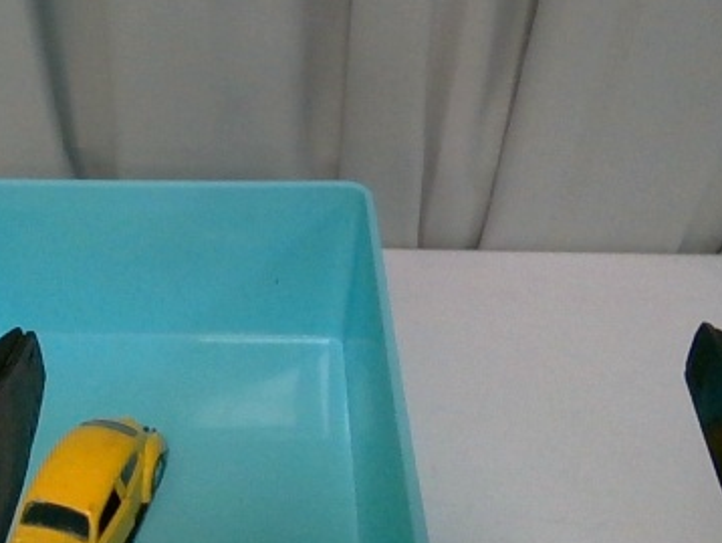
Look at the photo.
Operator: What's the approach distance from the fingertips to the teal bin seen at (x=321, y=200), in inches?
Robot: Around 10.9 inches to go.
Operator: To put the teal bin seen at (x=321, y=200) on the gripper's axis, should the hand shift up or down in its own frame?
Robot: In the tool frame, pointing straight at the teal bin seen at (x=321, y=200) requires the gripper to move down.
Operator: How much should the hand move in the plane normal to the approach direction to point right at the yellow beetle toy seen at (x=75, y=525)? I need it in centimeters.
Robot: Shift 8.8 centimeters to the left and 20.8 centimeters down.
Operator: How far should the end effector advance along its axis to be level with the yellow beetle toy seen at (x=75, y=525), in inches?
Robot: About 4.9 inches, forward only.
